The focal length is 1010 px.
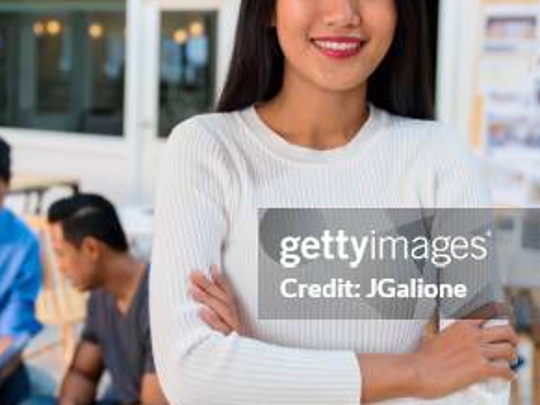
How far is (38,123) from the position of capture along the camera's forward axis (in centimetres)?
901

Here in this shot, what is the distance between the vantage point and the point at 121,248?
257 cm

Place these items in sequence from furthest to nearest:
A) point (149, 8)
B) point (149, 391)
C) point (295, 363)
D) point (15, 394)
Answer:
point (149, 8) > point (15, 394) > point (149, 391) > point (295, 363)

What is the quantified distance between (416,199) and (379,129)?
98 millimetres

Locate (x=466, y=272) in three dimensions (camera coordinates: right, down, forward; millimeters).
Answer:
(202, 71, 1085)

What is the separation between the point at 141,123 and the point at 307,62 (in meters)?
7.31

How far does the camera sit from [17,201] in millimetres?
7590

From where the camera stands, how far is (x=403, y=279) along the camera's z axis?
3.52 ft

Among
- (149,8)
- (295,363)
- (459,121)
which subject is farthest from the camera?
(149,8)

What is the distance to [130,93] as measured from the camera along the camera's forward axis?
8.31 m

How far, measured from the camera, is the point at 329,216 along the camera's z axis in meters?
1.07

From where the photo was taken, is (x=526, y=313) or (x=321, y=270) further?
(x=526, y=313)

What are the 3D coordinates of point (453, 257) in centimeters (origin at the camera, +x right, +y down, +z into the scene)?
(19, 6, 109)

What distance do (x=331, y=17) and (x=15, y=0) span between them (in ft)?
27.5

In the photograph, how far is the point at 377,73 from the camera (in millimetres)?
1199

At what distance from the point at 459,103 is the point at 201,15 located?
2291mm

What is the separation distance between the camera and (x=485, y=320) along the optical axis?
1.09 meters

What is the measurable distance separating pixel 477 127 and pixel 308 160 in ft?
18.8

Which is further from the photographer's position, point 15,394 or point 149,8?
point 149,8

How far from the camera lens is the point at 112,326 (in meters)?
2.63

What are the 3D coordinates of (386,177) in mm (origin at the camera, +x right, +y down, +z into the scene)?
(125, -28, 1113)

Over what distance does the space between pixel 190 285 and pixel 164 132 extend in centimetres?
726

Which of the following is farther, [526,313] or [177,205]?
[526,313]
